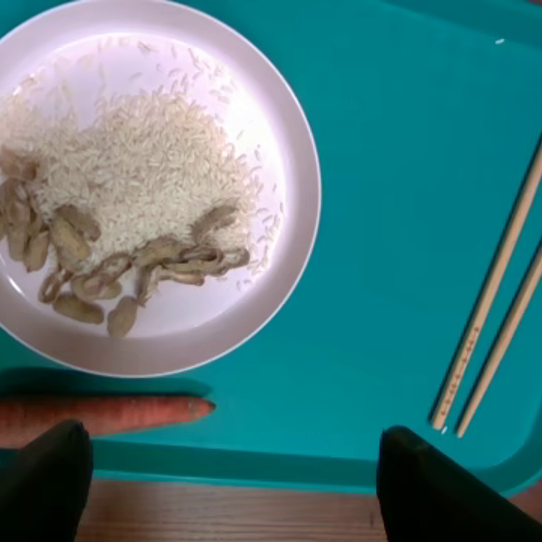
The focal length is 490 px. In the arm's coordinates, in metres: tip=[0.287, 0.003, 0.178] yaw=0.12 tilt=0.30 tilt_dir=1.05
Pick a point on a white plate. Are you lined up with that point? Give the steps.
White plate: pixel (133, 36)
Going straight down, the gripper lands at: (175, 268)
Error right in the image ≈ -0.018 m
Error up in the image ≈ 0.113 m
Image right, in the arm's axes = (cos(yaw), sin(yaw)) = (cos(0.12), sin(0.12)) = (0.993, 0.120)
Image up, in the arm's axes = (-sin(yaw), cos(yaw)) = (-0.120, 0.993)
Move = error right · image right + error up · image up = -0.018 · (0.993, 0.120) + 0.113 · (-0.120, 0.993) = (-0.031, 0.110) m
New position = tip + move = (0.287, 0.003) + (-0.031, 0.110) = (0.256, 0.113) m
Distance to move = √((-0.031)² + 0.110²) = 0.114 m
Lined up (within 0.02 m)? 0.114 ≥ 0.02, so no
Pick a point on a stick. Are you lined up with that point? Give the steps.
Stick: pixel (541, 158)
Going straight down, the gripper lands at: (175, 268)
Error right in the image ≈ 0.222 m
Error up in the image ≈ 0.059 m
Image right, in the arm's axes = (cos(yaw), sin(yaw)) = (cos(0.12), sin(0.12)) = (0.993, 0.120)
Image up, in the arm's axes = (-sin(yaw), cos(yaw)) = (-0.120, 0.993)
Move = error right · image right + error up · image up = 0.222 · (0.993, 0.120) + 0.059 · (-0.120, 0.993) = (0.213, 0.085) m
New position = tip + move = (0.287, 0.003) + (0.213, 0.085) = (0.500, 0.088) m
Distance to move = √(0.213² + 0.085²) = 0.229 m
Lined up (within 0.02 m)? 0.229 ≥ 0.02, so no
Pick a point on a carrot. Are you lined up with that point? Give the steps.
Carrot: pixel (9, 420)
Going straight down, the gripper lands at: (175, 268)
Error right in the image ≈ -0.087 m
Error up in the image ≈ -0.078 m
Image right, in the arm's axes = (cos(yaw), sin(yaw)) = (cos(0.12), sin(0.12)) = (0.993, 0.120)
Image up, in the arm's axes = (-sin(yaw), cos(yaw)) = (-0.120, 0.993)
Move = error right · image right + error up · image up = -0.087 · (0.993, 0.120) + (-0.078) · (-0.120, 0.993) = (-0.077, -0.088) m
New position = tip + move = (0.287, 0.003) + (-0.077, -0.088) = (0.210, -0.085) m
Distance to move = √((-0.077)² + (-0.088)²) = 0.117 m
Lined up (within 0.02 m)? 0.117 ≥ 0.02, so no
